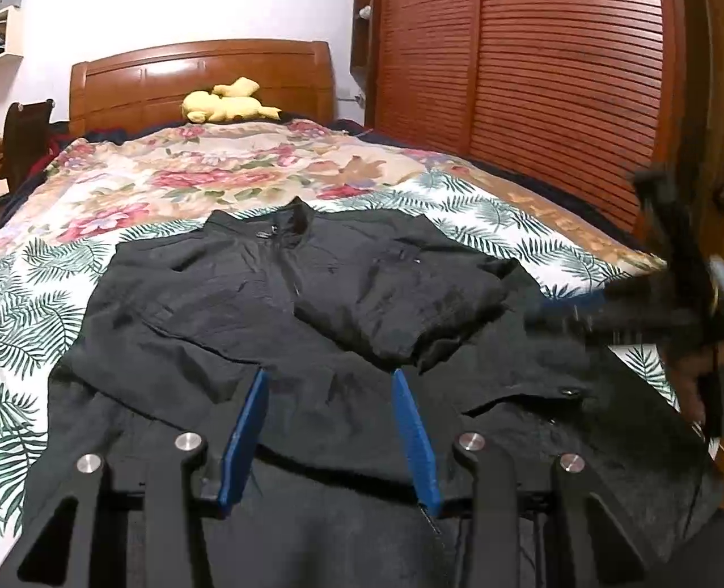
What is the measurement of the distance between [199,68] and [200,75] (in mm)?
43

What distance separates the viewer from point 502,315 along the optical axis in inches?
14.46

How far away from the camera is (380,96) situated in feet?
5.113

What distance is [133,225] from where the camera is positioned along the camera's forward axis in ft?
1.801

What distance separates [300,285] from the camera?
1.330 feet

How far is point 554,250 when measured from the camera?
521 mm

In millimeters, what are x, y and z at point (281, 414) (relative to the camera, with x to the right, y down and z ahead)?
(-51, 79, 214)

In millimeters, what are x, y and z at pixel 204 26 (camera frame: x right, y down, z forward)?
(-812, -1449, 1327)

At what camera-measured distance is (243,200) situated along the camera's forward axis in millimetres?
683

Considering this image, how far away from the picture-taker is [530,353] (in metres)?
0.316

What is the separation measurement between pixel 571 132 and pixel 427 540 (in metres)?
0.985

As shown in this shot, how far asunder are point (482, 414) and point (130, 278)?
1.228ft

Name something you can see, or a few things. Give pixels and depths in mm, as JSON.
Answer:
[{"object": "wooden headboard", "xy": [200, 79], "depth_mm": 1400}, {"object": "yellow plush toy", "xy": [225, 104], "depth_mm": 1391}, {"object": "wooden wardrobe", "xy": [534, 50], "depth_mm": 748}, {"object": "black jacket", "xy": [279, 317], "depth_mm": 338}]

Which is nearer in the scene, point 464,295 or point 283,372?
point 283,372

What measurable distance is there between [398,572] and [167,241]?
1.585ft

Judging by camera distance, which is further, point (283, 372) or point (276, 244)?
point (276, 244)

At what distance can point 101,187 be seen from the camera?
0.775 metres

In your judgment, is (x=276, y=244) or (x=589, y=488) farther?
(x=276, y=244)
